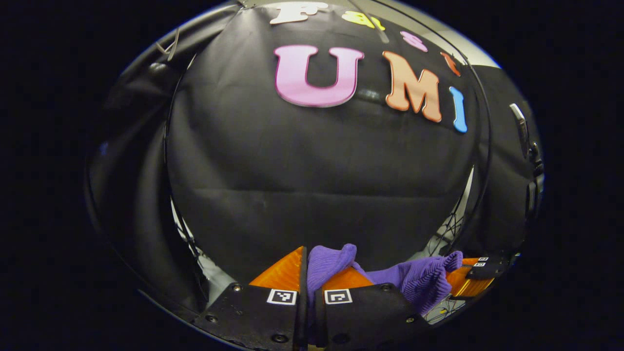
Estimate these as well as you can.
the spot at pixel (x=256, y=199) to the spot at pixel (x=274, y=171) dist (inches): 4.3
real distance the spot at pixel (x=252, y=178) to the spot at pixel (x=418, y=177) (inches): 23.1
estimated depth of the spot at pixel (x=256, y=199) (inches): 17.3
